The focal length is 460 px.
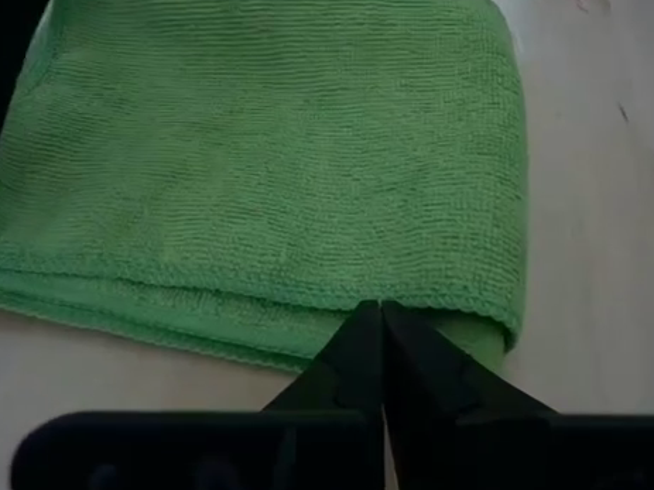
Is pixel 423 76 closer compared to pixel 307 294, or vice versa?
pixel 307 294

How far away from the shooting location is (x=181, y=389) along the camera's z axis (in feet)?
0.39

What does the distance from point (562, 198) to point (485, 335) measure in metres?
0.06

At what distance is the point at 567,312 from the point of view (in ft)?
0.40

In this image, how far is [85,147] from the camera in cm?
15.9

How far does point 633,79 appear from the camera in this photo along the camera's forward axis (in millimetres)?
176

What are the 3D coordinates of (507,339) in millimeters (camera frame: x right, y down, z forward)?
(45, 24, 112)

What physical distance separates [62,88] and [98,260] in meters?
0.08

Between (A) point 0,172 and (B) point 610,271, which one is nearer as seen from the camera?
(B) point 610,271

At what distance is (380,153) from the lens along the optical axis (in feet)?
0.47

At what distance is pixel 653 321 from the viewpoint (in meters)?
0.12

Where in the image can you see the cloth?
(259, 175)

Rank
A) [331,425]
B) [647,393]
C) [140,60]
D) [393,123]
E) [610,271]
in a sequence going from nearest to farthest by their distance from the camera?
[331,425]
[647,393]
[610,271]
[393,123]
[140,60]

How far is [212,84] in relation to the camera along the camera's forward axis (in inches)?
6.68

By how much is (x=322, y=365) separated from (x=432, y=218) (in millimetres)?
65

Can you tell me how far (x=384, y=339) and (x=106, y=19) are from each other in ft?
0.55

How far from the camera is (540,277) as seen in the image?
0.420 feet

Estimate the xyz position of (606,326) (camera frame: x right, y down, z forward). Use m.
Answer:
(0.074, 0.022, 0.117)
